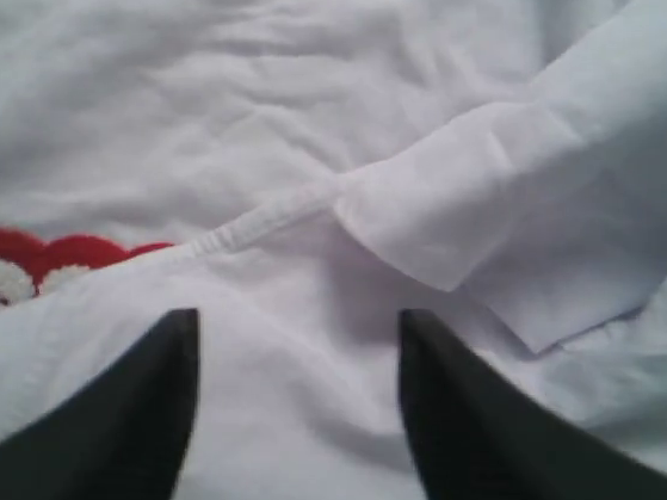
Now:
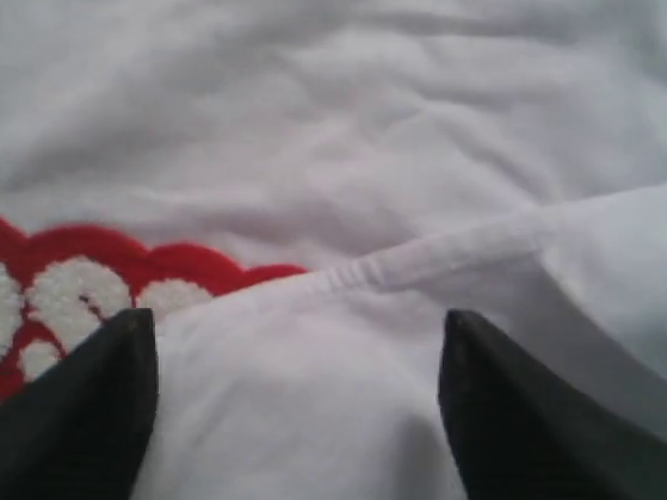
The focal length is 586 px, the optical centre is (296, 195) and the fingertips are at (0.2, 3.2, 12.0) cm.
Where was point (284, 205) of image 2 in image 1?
[154, 194]
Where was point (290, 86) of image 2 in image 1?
[153, 99]
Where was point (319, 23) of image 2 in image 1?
[171, 49]
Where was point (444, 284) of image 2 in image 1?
[275, 240]
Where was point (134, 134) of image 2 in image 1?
[29, 147]
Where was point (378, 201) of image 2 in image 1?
[225, 183]
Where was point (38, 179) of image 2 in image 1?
out of view
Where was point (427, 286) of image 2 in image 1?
[264, 243]
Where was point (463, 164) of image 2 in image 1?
[284, 149]
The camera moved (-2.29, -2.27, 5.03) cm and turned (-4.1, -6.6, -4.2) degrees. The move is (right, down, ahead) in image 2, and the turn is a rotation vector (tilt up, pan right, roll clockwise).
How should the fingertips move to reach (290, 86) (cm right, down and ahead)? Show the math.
Match in image 1: (153, 99)
Lens distortion: small
Corrected for the turn = (153, 99) rotated by (4.1, 6.6, 4.2) degrees = (230, 50)
Disparity in x = 230 - 290 = -60 px
Pixels from centre = 230 - 296 = -66 px
Depth = (focal length * move right - pixels from centre * move ahead) / disparity = (586 * (-2.29) - (-66) * 5.03) / (-60) = (-1341.94 - (-331.98)) / (-60) = -1009.96 / (-60) = 16.8 cm
Right of the camera = (x - centre x) * depth / focal length = (290 - 296) * 16.8 / 586 = -0.2 cm
Down from the camera = (y - centre y) * depth / focal length = (86 - 195) * 16.8 / 586 = -3.1 cm
From the fingertips = (right, down, depth) - fingertips = (-0.2, -3.1, 16.8) - (0.2, 3.2, 12.0) = (-0.4, -6.3, 4.8) cm
Between the fingers? no
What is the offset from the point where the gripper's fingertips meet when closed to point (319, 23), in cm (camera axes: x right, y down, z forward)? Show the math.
Match in image 1: (171, 49)
Lens distortion: small
Corrected for the turn = (171, 49) rotated by (4.1, 6.6, 4.2) degrees = (251, 0)
Disparity in x = 251 - 319 = -68 px
Pixels from centre = 251 - 296 = -45 px
Depth = (focal length * move right - pixels from centre * move ahead) / disparity = (586 * (-2.29) - (-45) * 5.03) / (-68) = (-1341.94 - (-226.35)) / (-68) = -1115.59 / (-68) = 16.4 cm
Right of the camera = (x - centre x) * depth / focal length = (319 - 296) * 16.4 / 586 = 0.6 cm
Down from the camera = (y - centre y) * depth / focal length = (23 - 195) * 16.4 / 586 = -4.8 cm
From the fingertips = (right, down, depth) - fingertips = (0.6, -4.8, 16.4) - (0.2, 3.2, 12.0) = (0.4, -8.0, 4.4) cm
Between the fingers? no
